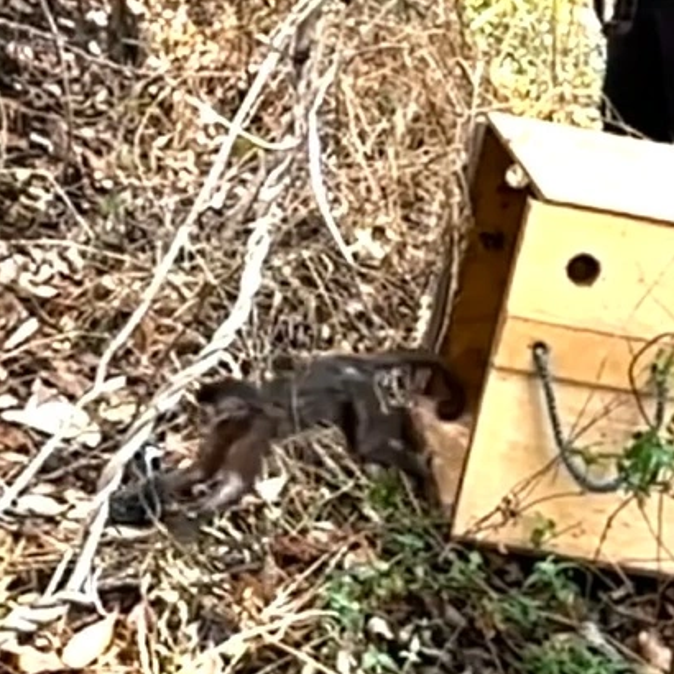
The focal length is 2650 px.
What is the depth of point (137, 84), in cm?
549.1
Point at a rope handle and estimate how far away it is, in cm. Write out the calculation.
Location: (558, 428)
Opposite edges: (531, 346), (623, 485)
Apparent size = √((623 − 531)² + (485 − 346)²) = 167 px
Actual size ≈ 26.6 cm
Depth = focal length × actual size / apparent size = 2650 × 26.6 / 167 = 422.1 cm
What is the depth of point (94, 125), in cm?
551.4
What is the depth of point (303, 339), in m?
4.76
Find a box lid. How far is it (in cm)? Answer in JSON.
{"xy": [628, 175], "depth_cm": 403.7}
